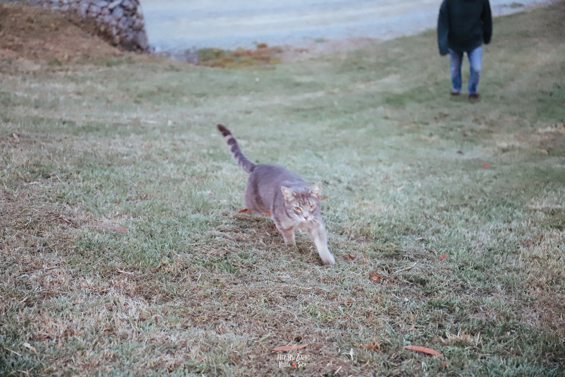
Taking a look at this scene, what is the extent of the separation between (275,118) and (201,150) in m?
3.65

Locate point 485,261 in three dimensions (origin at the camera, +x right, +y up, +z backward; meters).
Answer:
(1.70, -0.61, -3.39)

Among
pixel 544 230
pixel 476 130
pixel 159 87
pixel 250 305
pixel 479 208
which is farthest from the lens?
pixel 159 87

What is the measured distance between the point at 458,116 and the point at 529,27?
5.63 metres

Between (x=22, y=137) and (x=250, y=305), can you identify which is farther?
(x=22, y=137)

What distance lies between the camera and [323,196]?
502 centimetres

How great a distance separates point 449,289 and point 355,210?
166 cm

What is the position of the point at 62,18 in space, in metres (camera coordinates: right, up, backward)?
(-6.82, 5.28, -12.60)

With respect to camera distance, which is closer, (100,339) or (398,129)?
(100,339)

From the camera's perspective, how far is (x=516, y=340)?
2445 mm

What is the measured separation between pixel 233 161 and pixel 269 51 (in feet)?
29.6

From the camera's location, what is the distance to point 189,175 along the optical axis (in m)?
5.28

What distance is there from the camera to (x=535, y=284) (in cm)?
300

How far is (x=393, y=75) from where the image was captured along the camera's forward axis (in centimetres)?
1316

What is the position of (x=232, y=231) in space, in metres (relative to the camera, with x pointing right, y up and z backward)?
(-0.46, -0.40, -3.77)

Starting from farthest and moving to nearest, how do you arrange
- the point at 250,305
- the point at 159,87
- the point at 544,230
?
the point at 159,87 > the point at 544,230 > the point at 250,305

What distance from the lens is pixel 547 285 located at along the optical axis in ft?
9.76

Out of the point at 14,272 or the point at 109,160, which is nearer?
the point at 14,272

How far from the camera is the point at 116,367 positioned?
2156 mm

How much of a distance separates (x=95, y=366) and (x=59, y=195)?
2.31 m

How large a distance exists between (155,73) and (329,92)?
5.30 metres

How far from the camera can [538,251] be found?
136 inches

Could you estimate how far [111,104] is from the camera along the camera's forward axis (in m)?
9.27
